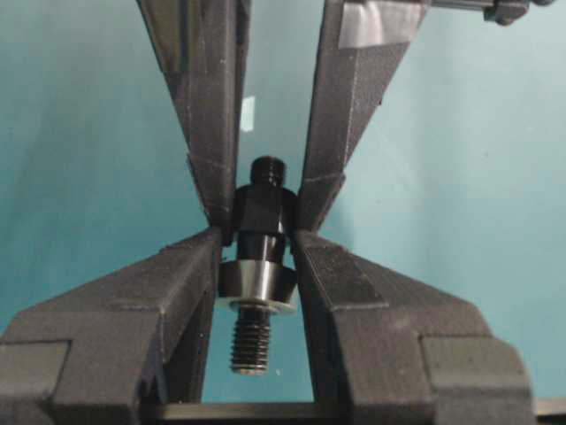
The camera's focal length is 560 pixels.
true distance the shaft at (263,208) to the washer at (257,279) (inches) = 0.8
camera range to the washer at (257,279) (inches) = 5.7
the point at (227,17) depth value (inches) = 3.8
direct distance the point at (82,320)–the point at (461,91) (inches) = 9.4
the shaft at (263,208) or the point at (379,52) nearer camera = point at (379,52)
